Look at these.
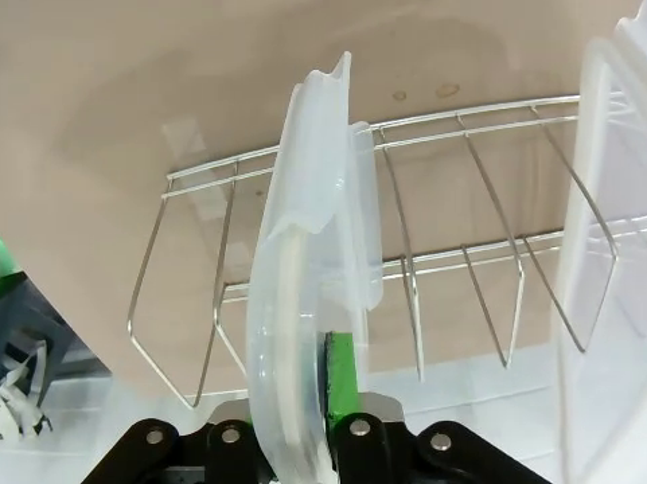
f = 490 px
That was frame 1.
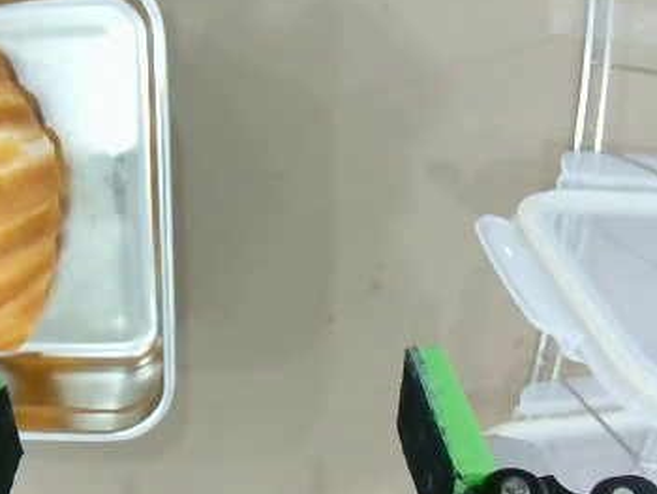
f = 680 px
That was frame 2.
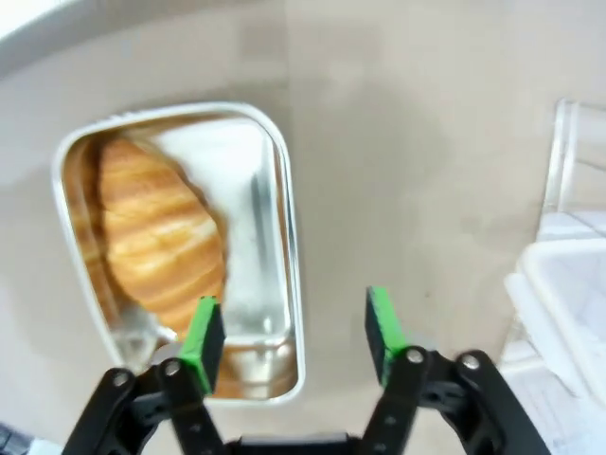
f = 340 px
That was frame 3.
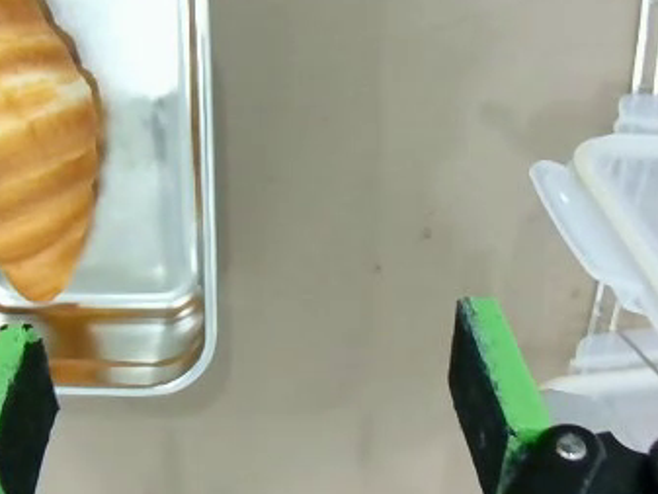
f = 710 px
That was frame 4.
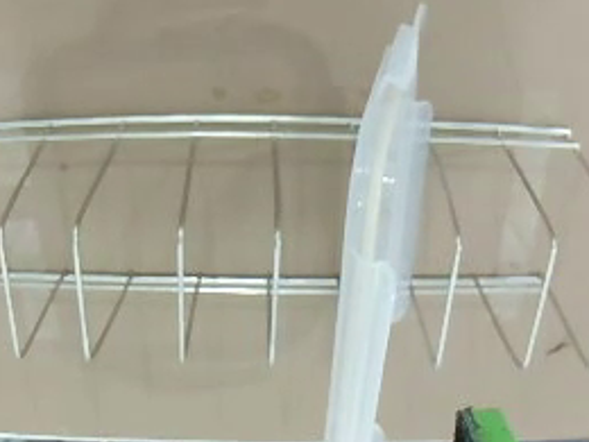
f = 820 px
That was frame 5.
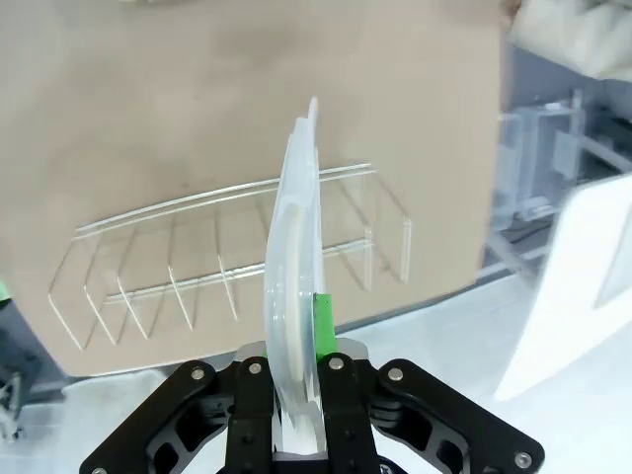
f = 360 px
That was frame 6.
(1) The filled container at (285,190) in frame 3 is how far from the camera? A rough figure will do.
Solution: Roughly 213 millimetres.
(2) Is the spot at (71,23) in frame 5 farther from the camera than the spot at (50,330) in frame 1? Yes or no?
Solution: No.
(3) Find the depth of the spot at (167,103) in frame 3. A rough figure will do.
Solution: Roughly 196 millimetres.
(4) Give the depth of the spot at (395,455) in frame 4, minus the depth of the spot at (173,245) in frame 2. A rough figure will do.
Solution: 53 millimetres.
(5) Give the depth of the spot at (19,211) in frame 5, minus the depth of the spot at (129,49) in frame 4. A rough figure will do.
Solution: 145 millimetres.
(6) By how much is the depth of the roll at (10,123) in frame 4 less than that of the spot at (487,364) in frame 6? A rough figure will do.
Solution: 1223 millimetres.
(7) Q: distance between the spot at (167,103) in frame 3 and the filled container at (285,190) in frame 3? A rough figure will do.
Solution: Roughly 95 millimetres.
